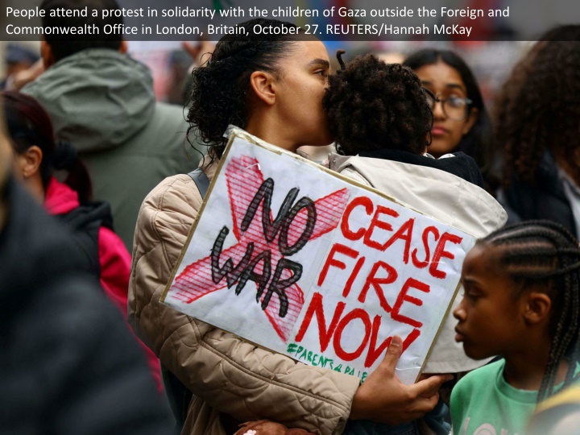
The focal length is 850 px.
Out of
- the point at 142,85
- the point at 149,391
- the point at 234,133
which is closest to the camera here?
the point at 149,391

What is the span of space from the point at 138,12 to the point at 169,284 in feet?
9.73

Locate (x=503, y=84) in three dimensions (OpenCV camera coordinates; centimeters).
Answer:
(109, -68, 437)

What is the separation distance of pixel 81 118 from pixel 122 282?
0.90 m

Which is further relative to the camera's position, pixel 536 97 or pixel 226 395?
pixel 536 97

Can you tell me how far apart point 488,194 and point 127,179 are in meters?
2.06

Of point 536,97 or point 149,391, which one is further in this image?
point 536,97

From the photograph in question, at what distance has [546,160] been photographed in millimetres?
3830

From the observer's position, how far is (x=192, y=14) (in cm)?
468

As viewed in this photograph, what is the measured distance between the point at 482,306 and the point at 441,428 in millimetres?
521

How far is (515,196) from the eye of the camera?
3889 mm

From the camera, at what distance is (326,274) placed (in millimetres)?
2297

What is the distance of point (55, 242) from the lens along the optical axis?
91cm

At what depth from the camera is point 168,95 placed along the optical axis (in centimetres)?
686

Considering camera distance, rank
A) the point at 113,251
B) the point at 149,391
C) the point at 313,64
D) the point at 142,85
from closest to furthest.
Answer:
1. the point at 149,391
2. the point at 313,64
3. the point at 113,251
4. the point at 142,85

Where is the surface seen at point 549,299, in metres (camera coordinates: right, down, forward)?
(0.66, 0.21, 2.17)

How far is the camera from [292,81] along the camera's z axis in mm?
2666

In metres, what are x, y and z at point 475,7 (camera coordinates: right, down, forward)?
(1.04, -1.18, 4.80)

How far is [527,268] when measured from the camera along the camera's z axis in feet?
7.20

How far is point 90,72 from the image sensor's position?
13.4 feet

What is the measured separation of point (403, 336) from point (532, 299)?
0.37m

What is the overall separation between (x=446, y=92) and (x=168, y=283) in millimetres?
2610

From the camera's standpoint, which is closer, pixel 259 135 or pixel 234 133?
pixel 234 133
